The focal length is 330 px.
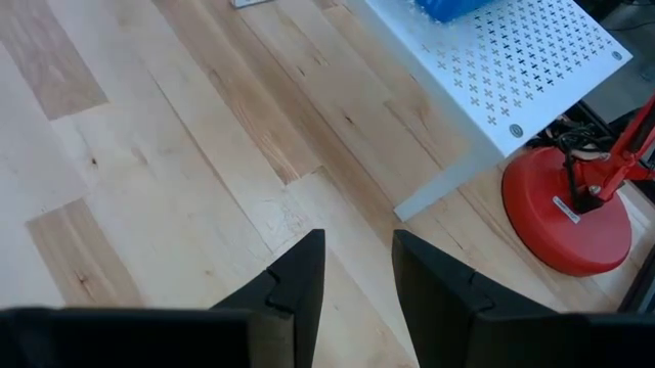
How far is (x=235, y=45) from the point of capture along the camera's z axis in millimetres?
357

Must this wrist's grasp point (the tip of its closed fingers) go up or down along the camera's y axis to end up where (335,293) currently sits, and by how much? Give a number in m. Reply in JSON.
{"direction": "down", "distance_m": 0.071}

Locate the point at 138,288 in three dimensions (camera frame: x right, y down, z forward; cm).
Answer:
(-13.7, 7.4, 23.8)

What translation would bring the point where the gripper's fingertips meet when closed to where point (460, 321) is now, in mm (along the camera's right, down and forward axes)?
(14, 7, -47)

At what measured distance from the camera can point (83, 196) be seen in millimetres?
253

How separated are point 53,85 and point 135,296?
0.20m

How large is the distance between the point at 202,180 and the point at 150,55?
14.4 centimetres

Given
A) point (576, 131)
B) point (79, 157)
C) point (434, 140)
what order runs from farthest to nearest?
1. point (576, 131)
2. point (434, 140)
3. point (79, 157)

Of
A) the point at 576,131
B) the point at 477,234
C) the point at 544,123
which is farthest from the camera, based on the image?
the point at 576,131

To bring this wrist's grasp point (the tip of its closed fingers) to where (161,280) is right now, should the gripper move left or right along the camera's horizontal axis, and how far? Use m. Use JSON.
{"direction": "left", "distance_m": 0.134}

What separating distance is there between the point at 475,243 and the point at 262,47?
1.008ft

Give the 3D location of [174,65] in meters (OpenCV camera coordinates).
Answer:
(-0.151, -0.118, 0.325)

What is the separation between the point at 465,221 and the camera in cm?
34.1

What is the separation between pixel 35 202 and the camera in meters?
0.24

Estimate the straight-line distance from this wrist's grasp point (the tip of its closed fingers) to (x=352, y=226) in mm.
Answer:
197

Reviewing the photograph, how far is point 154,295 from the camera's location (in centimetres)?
23.9

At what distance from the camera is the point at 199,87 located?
323 millimetres

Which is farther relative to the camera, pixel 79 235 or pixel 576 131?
pixel 576 131

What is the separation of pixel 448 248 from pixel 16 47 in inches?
16.93

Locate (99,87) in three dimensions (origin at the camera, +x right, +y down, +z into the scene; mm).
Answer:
(-204, -88, 294)

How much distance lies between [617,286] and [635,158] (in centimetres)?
15.3

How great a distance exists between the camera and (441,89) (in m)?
0.21

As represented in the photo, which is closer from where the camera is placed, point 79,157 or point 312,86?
point 79,157

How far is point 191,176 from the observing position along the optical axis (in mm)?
283

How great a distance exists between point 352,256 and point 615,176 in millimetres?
257

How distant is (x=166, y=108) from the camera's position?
0.30m

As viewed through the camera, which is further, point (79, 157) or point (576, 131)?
point (576, 131)
